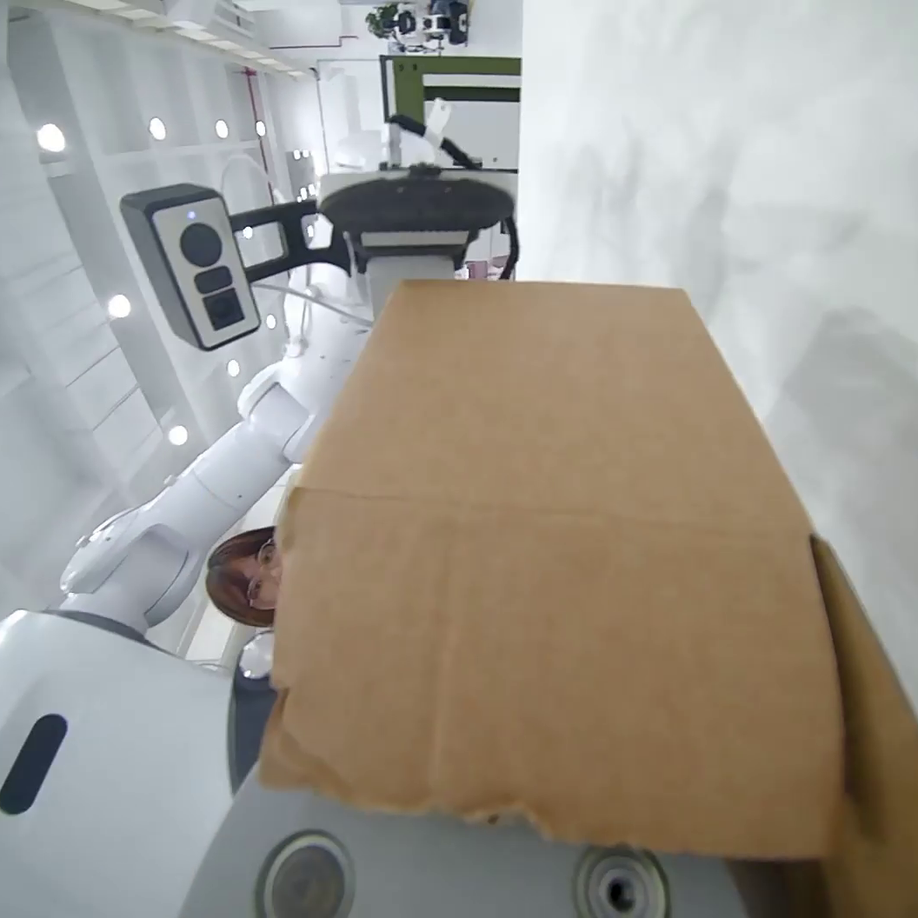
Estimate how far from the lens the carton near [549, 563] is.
~5.5 cm
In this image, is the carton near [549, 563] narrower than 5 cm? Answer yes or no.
no
